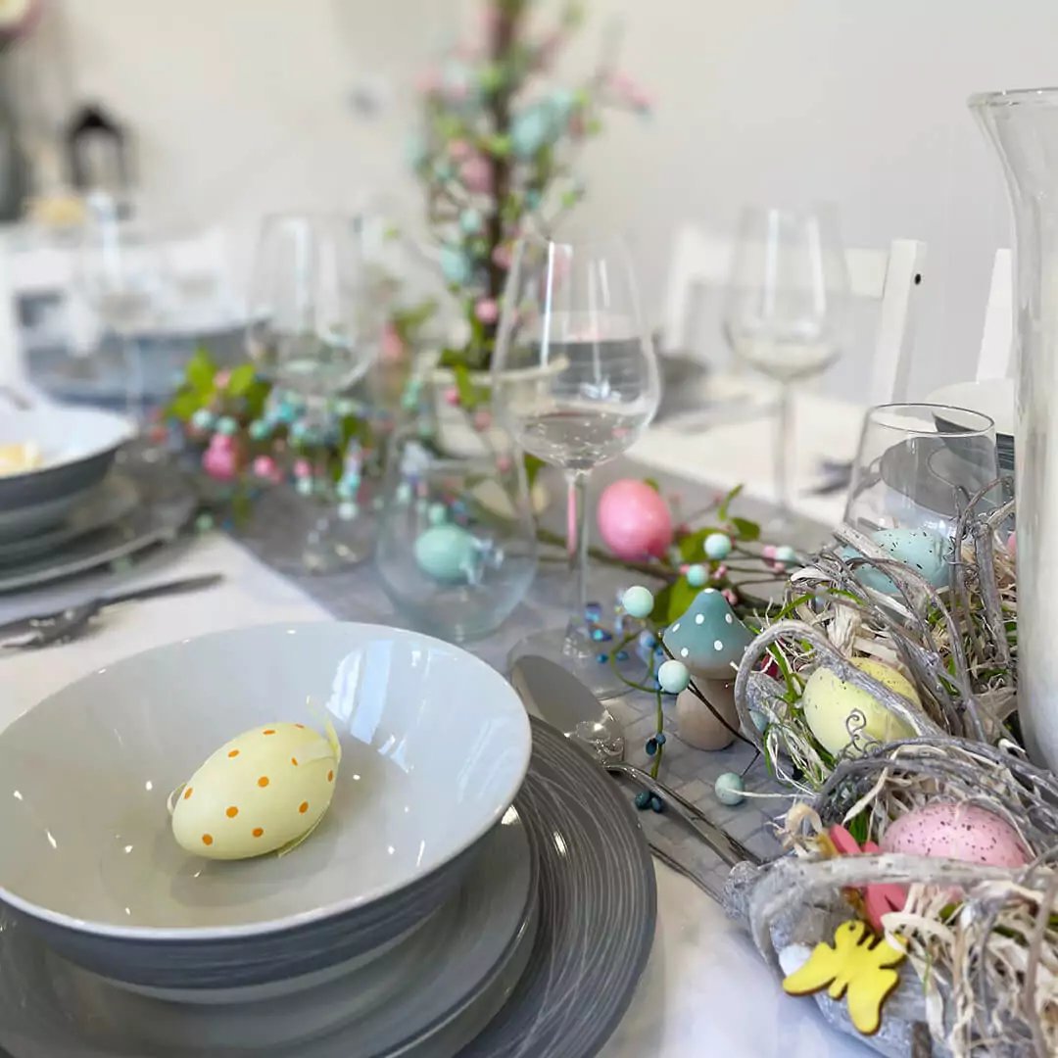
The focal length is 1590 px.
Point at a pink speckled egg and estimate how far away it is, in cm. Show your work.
Location: (956, 836)
Edge pixels: (889, 828), (1024, 846)
Size in pixels = sqrt((1024 - 889)**2 + (846 - 828)**2) = 136 px
Physical size ~ 4.1 cm
Distance from the camera = focal length * physical size / size in pixels = 1590 * 4.1 / 136 = 47.9 cm
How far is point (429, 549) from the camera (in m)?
0.748
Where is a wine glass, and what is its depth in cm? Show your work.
Location: (574, 395)
Edge pixels: (571, 242), (600, 697)
Size in pixels = sqrt((600 - 571)**2 + (697 - 242)**2) = 456 px
Physical size ~ 20.2 cm
Distance from the camera = focal length * physical size / size in pixels = 1590 * 20.2 / 456 = 70.4 cm
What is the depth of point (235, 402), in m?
0.956
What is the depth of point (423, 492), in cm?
77.9
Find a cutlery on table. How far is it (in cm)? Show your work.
Location: (608, 742)
Edge pixels: (515, 661), (758, 862)
Size in pixels = sqrt((758 - 515)**2 + (862 - 661)**2) = 315 px
Physical size ~ 12.4 cm
Distance from the camera = focal length * physical size / size in pixels = 1590 * 12.4 / 315 = 62.6 cm
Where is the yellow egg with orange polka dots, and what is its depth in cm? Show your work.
Location: (259, 792)
Edge pixels: (175, 838), (339, 745)
Size in pixels = sqrt((339 - 175)**2 + (838 - 745)**2) = 189 px
Physical size ~ 6.4 cm
Distance from the camera = focal length * physical size / size in pixels = 1590 * 6.4 / 189 = 53.8 cm
